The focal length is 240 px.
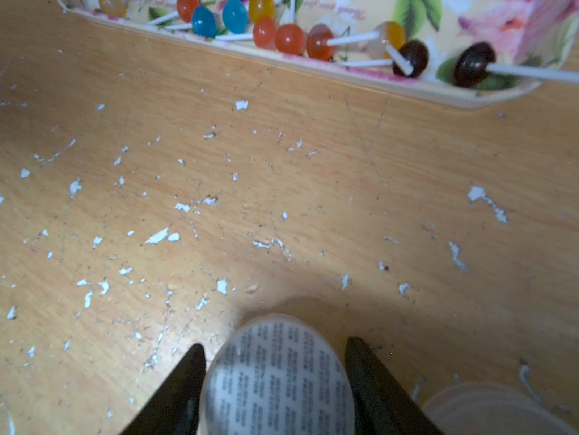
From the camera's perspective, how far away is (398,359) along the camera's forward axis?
0.097 metres

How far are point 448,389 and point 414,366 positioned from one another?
12 millimetres

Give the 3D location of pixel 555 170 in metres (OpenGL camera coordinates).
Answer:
(0.101, 0.017, -0.101)

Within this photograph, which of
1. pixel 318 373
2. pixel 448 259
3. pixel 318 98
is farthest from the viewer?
pixel 318 98

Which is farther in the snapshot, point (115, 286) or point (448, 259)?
point (115, 286)

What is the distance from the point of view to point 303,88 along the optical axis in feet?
0.418

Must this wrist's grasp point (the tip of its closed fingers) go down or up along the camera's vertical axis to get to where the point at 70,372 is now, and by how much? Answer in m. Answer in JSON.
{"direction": "down", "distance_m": 0.026}

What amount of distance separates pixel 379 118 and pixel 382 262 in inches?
2.44

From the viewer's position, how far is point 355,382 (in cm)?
9.0

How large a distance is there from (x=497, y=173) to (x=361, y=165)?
0.170 ft

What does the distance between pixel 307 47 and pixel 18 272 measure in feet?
0.699

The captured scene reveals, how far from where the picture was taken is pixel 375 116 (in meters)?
0.118

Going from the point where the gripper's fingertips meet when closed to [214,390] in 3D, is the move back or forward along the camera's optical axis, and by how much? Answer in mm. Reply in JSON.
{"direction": "back", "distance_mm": 18}

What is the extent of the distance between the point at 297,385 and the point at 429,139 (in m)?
0.106

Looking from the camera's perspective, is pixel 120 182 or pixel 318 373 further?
pixel 120 182

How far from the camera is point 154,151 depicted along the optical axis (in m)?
0.138

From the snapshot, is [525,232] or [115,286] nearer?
[525,232]

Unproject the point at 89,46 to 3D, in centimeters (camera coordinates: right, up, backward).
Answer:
(-14.7, 11.7, -16.6)

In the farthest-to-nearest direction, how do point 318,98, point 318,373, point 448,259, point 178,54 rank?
point 178,54 → point 318,98 → point 448,259 → point 318,373

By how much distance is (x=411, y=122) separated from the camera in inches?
4.49

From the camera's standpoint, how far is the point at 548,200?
9.9cm

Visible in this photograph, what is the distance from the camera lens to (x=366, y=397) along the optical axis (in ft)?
0.270

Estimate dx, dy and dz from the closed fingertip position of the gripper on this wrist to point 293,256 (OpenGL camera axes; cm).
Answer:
(0.8, 3.4, -1.6)

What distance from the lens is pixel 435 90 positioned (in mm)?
105

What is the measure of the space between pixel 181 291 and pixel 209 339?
0.026 metres

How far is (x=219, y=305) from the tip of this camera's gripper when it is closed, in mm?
34

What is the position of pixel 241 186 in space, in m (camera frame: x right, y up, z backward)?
(-0.025, 0.015, -0.123)
